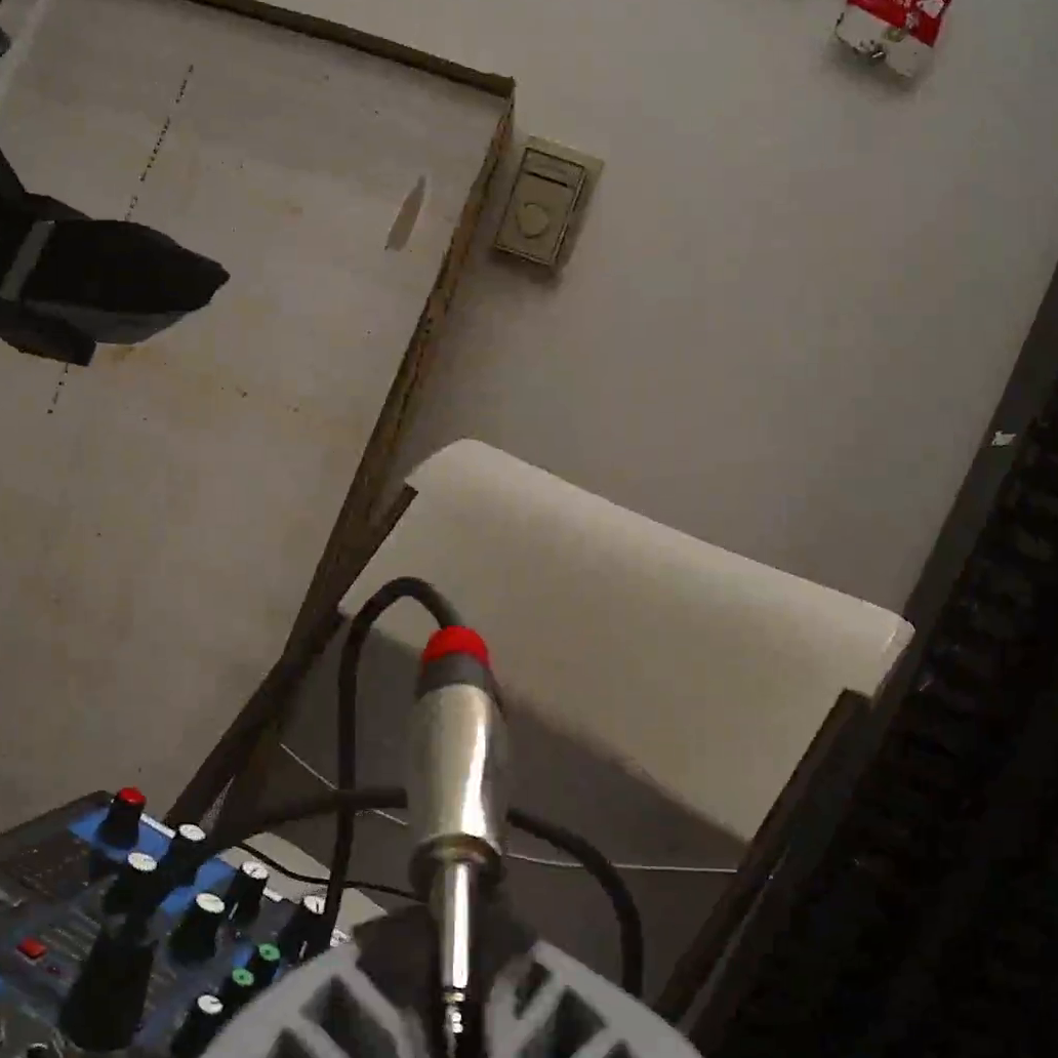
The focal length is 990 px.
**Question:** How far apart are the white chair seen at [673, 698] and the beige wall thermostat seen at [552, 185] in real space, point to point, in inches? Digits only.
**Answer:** 23.3

